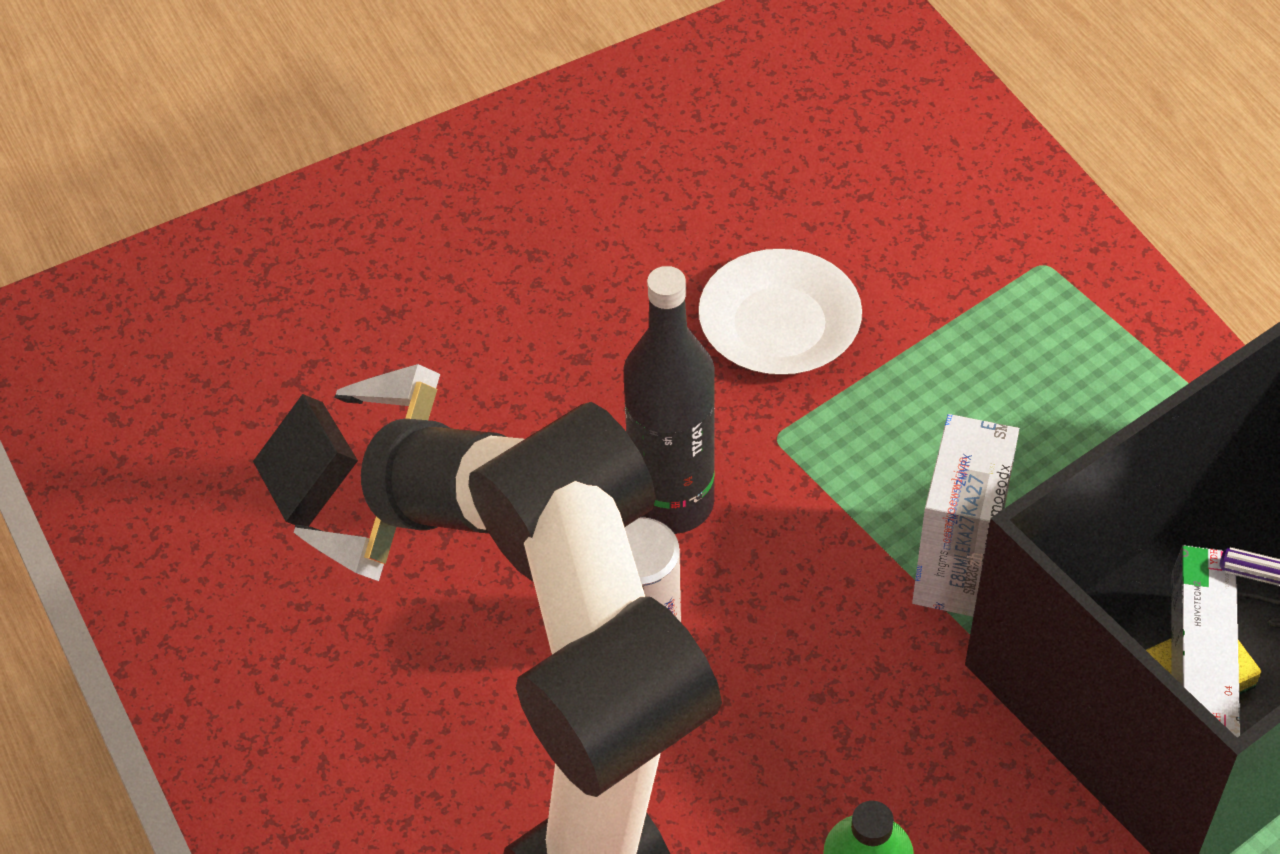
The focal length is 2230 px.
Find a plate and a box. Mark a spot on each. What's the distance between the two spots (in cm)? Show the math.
Plate: pixel (780, 311), depth ~ 212.6 cm
Box: pixel (304, 461), depth ~ 163.8 cm
Difference in the image plane ~ 40.4 cm
Depth difference = 212.6 - 163.8 = 48.8 cm
Straight-line distance = sqrt(difference in the image plane**2 + depth difference**2) = sqrt(40.4**2 + 48.8**2) = 63.4 cm
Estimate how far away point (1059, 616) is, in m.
1.705
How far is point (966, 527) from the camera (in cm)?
181.9
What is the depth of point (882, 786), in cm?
182.6
